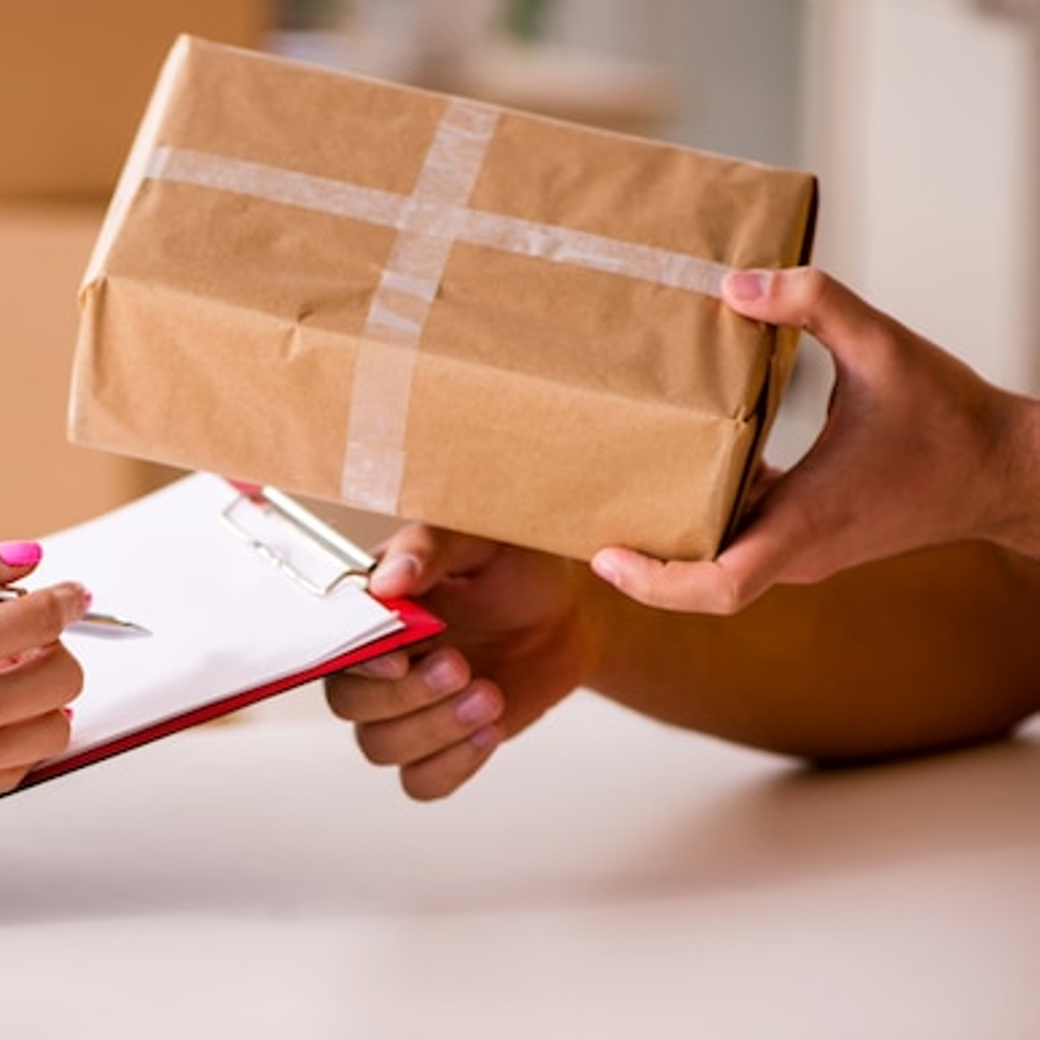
What's the camera depth reading for the packing tape strip at pixel column 420, row 270?
[a] 34.6 cm
[b] 108.0 cm
[c] 61.1 cm
Answer: [b] 108.0 cm
Tell me the distance from the viewpoint to the spot at column 213, row 111.
[a] 210.2 cm
[b] 111.1 cm
[c] 397.4 cm
Answer: [b] 111.1 cm
How distant is the white paper sheet at pixel column 122, row 686 from the clipboard metal clip at pixel column 294, row 538?
[a] 11.3 cm
[b] 7.3 cm
Answer: [a] 11.3 cm
Can you tell how far the clipboard metal clip is from the camera?
[a] 119.6 cm
[b] 65.3 cm
[c] 400.5 cm
[d] 218.8 cm
Answer: [a] 119.6 cm
How far is the white paper sheet from me, looking through this camera?
[a] 324.1 cm
[b] 552.2 cm
[c] 190.2 cm
[d] 111.6 cm
Answer: [d] 111.6 cm
Guess how far the cardboard parcel box at pixel column 436, row 307 is from the lens.
[a] 489.2 cm
[b] 107.0 cm
[c] 228.8 cm
Answer: [b] 107.0 cm
Give the depth of the spot at column 165, row 796 relative to the camera.
[a] 124.8 cm
[b] 264.2 cm
Answer: [a] 124.8 cm
